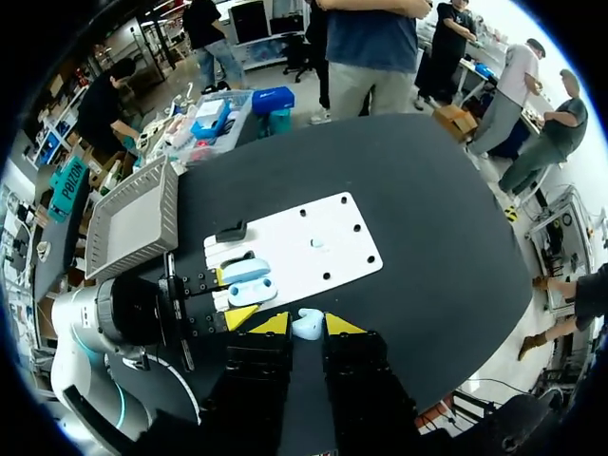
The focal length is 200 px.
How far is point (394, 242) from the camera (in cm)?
34.6
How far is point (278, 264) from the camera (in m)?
0.332
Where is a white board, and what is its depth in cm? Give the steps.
Position in the image: (315, 239)
Endpoints: (277, 212), (306, 296)
Apparent span = √((306 - 277)² + (296 - 212)²) = 89 px
True span ≈ 15.8 cm
Depth = focal length × true span / apparent span = 200 × 15.8 / 89 = 35.5 cm
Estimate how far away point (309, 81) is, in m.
1.870
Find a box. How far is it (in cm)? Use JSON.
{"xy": [457, 121], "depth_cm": 129.5}
